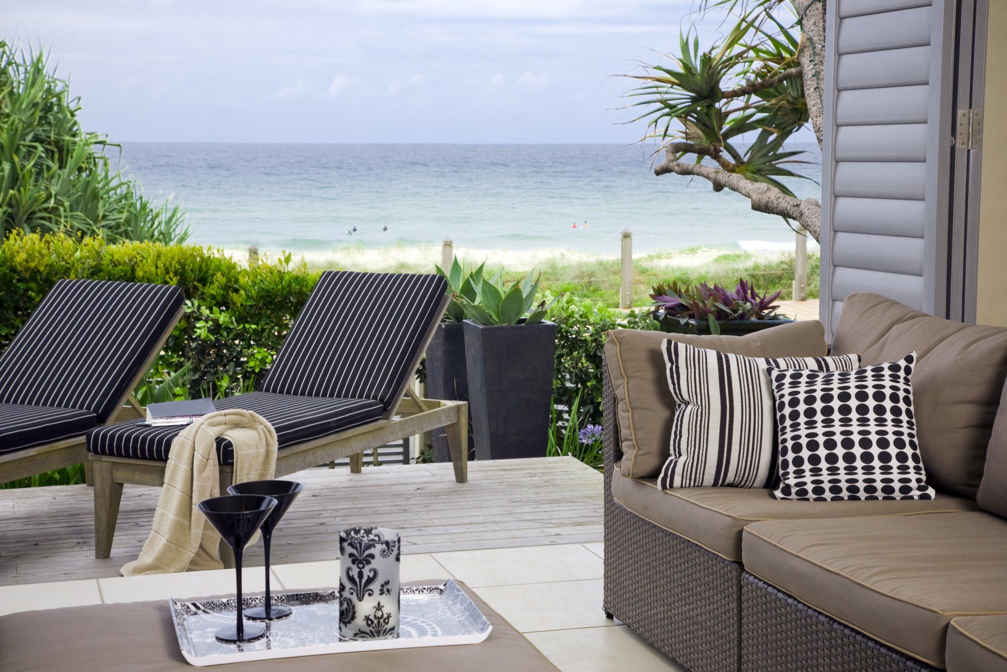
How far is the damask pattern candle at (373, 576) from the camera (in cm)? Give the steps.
Edge pixels: (369, 526), (369, 639)
Real size ≈ 18.3 cm
Size in the image = 639 − 526 = 113 px
Focal length ≈ 1030 px
Distance from the camera = focal length × real size ÷ size in the image = 1030 × 18.3 ÷ 113 = 166.8 cm
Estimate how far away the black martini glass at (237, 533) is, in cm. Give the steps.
Edge pixels: (236, 495), (236, 642)
Real size ≈ 24.1 cm
Size in the image = 642 − 495 = 147 px
Distance from the camera = focal length × real size ÷ size in the image = 1030 × 24.1 ÷ 147 = 168.9 cm
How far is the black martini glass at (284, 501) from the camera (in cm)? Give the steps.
Edge pixels: (264, 480), (276, 619)
Real size ≈ 24.5 cm
Size in the image = √((276 − 264)² + (619 − 480)²) = 140 px
Distance from the camera = focal length × real size ÷ size in the image = 1030 × 24.5 ÷ 140 = 180.2 cm
